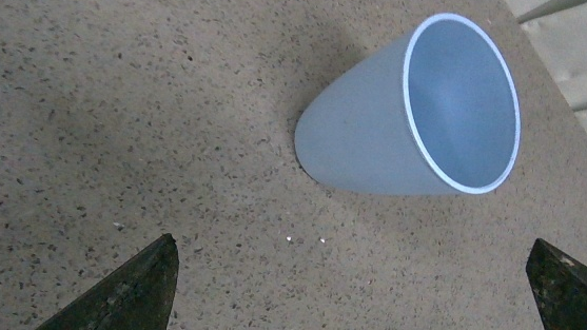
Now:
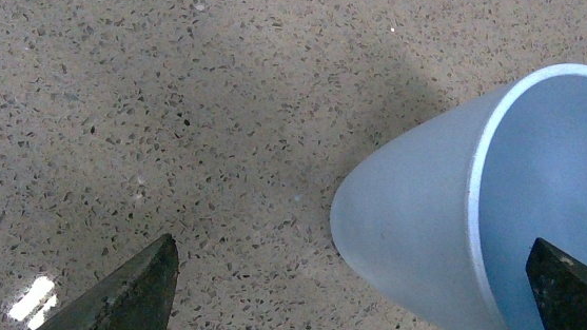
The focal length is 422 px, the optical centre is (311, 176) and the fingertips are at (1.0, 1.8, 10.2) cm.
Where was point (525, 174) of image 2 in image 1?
[429, 96]
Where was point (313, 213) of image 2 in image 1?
[282, 135]
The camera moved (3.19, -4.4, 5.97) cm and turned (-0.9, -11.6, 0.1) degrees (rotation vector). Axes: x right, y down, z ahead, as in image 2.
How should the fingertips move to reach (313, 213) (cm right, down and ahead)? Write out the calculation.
In image 1: (282, 135)
Lens distortion: small
Corrected for the turn = (282, 135) rotated by (0.9, 11.6, -0.1) degrees = (368, 128)
Disparity in y = 128 − 213 = -85 px
Pixels from centre = 128 − 176 = -48 px
Depth = (focal length × move down − pixels from centre × move ahead) / disparity = (422 × (-4.4) − (-48) × 5.97) / (-85) = (-1856.8 − (-286.56)) / (-85) = -1570.24 / (-85) = 18.5 cm
Right of the camera = (x − centre x) × depth / focal length = (313 − 311) × 18.5 / 422 = 0.1 cm
Down from the camera = (y − centre y) × depth / focal length = (213 − 176) × 18.5 / 422 = 1.6 cm
Offset = (right, down, depth) − fingertips = (0.1, 1.6, 18.5) − (1.0, 1.8, 10.2) = (-0.9, -0.2, 8.3) cm
Between the fingers? no
